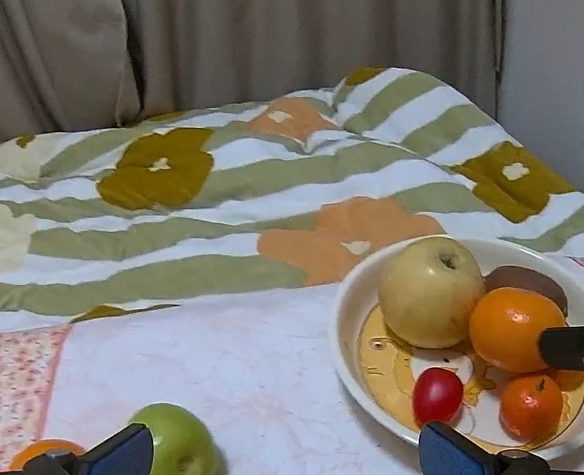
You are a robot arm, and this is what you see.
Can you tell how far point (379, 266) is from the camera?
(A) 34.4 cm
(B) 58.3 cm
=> A
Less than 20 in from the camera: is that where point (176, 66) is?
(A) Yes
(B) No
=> B
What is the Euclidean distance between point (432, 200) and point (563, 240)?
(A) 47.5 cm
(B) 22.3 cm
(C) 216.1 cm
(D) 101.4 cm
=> B
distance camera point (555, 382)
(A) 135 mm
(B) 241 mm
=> B
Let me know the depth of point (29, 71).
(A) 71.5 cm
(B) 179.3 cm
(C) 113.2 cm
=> C
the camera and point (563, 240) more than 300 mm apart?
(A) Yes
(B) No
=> A
